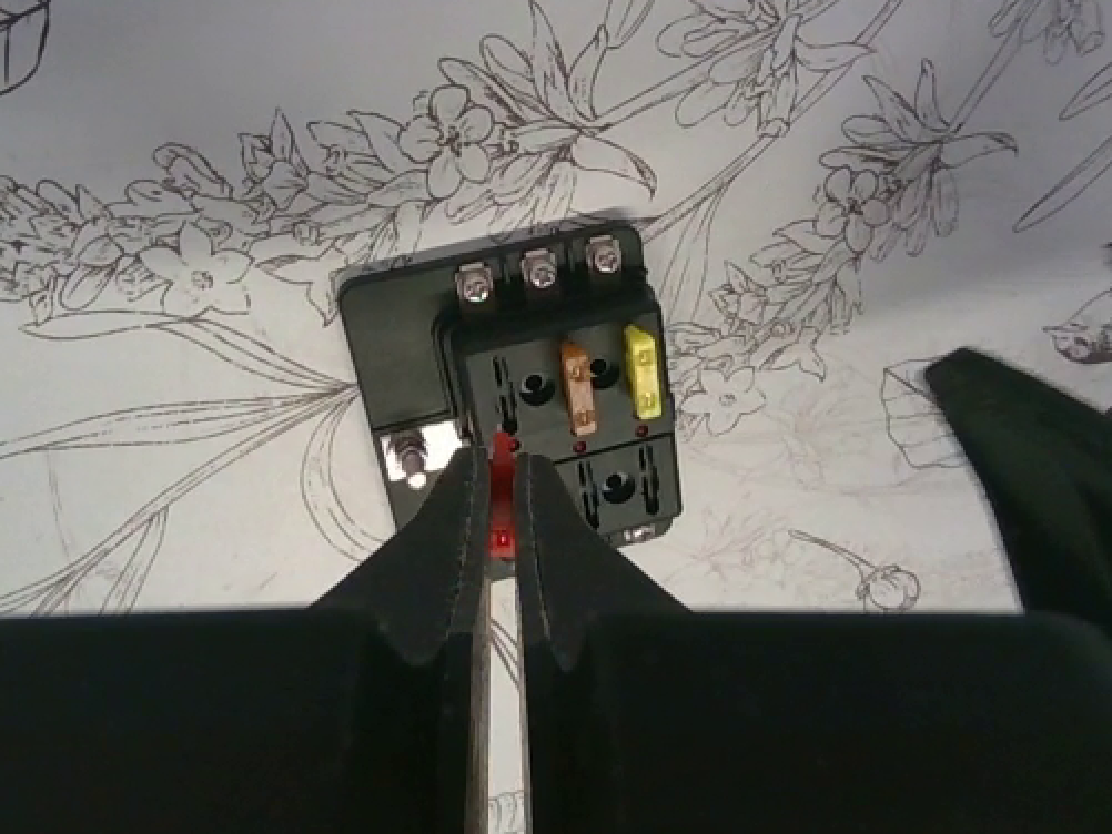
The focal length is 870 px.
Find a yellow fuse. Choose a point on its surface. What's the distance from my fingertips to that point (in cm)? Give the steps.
Where the fingertips would meet: pixel (479, 469), depth ≈ 15.0 cm
Yellow fuse: pixel (640, 349), depth ≈ 18.5 cm
Forward = object depth - fingertip depth = 18.5 - 15.0 = 3.5 cm
Right of the fingertips ≈ 3.3 cm
Down from the fingertips ≈ -2.1 cm
Distance = sqrt(forward^2 + right^2 + down^2) = sqrt(3.5^2 + 3.3^2 + (-2.1)^2) = 5.2 cm
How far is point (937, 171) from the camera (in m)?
0.22
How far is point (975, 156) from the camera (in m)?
0.22
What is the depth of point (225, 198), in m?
0.18
